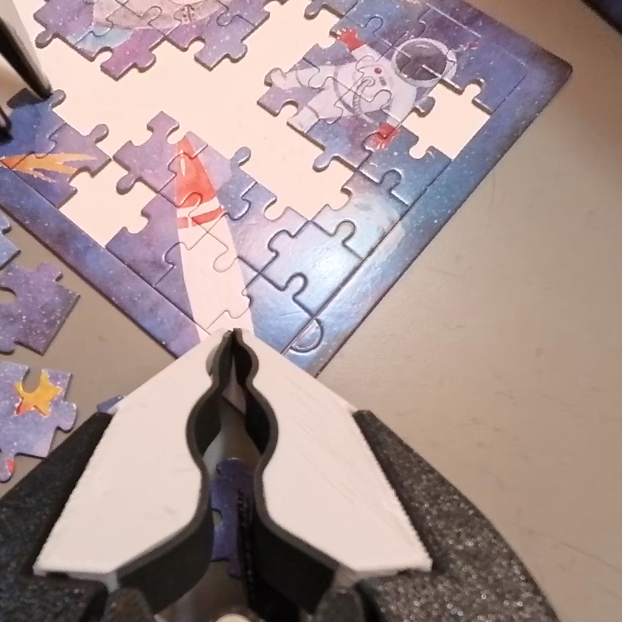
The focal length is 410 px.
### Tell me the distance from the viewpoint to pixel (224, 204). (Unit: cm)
17.5 centimetres

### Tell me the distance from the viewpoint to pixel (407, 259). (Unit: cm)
17.9 centimetres

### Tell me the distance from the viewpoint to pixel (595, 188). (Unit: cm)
20.6 centimetres

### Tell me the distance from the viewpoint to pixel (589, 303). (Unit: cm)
18.5 centimetres

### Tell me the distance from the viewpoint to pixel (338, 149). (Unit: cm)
19.4 centimetres

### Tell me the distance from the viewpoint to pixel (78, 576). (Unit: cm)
5.2 centimetres

